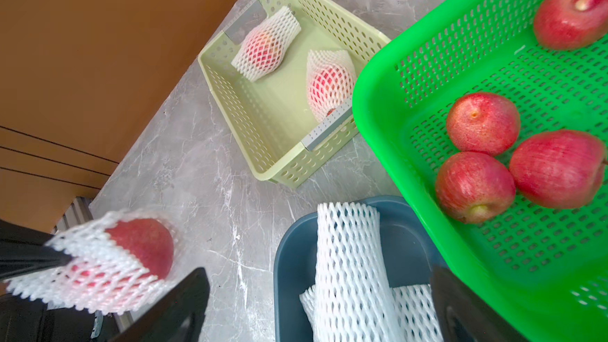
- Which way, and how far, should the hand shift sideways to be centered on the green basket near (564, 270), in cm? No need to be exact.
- right 21 centimeters
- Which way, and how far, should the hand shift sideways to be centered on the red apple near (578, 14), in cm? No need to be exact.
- right 25 centimeters
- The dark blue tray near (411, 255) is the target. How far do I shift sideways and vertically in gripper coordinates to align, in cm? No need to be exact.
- right 10 centimeters, down 12 centimeters
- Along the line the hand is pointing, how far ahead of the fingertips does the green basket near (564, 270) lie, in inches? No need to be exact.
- 3 inches
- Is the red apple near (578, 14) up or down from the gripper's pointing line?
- up
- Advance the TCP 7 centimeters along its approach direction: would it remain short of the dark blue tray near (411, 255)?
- yes
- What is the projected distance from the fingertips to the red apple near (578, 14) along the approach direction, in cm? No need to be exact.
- 19 centimeters
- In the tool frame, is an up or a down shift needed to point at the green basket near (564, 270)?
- down
